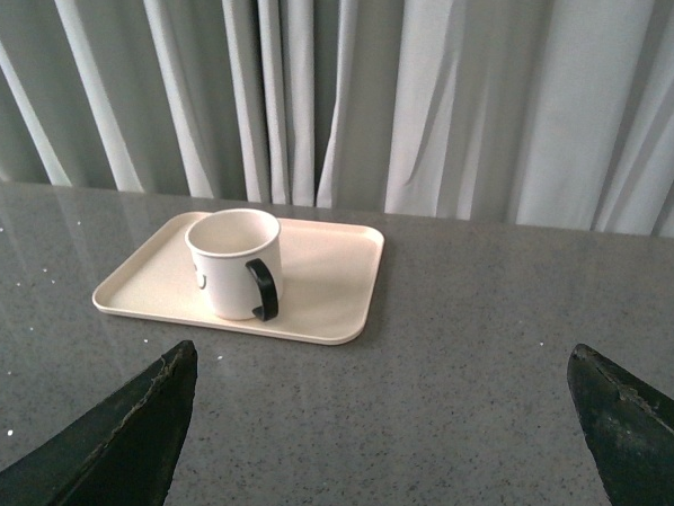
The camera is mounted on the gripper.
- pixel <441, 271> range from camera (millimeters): 553
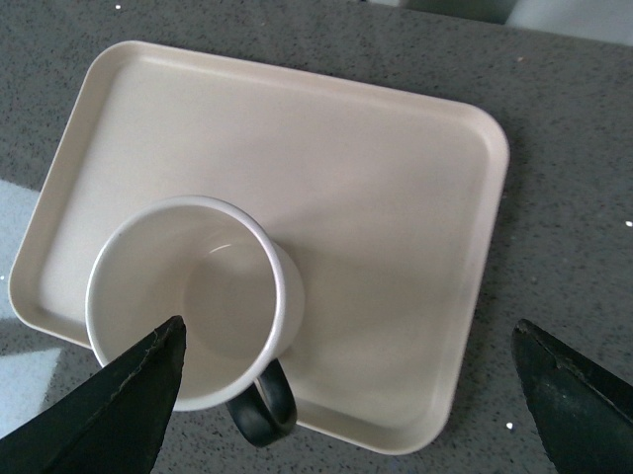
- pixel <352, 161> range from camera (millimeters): 272
